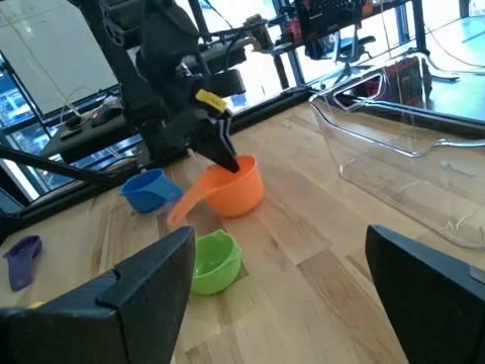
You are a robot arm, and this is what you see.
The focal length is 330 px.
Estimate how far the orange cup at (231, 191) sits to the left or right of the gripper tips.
left by 0.037 m
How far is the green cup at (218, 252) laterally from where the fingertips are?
left by 0.048 m
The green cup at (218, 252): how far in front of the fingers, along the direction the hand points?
roughly 0.214 m
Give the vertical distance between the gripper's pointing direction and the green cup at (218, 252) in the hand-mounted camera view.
down by 0.141 m
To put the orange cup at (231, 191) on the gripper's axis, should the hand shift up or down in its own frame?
down
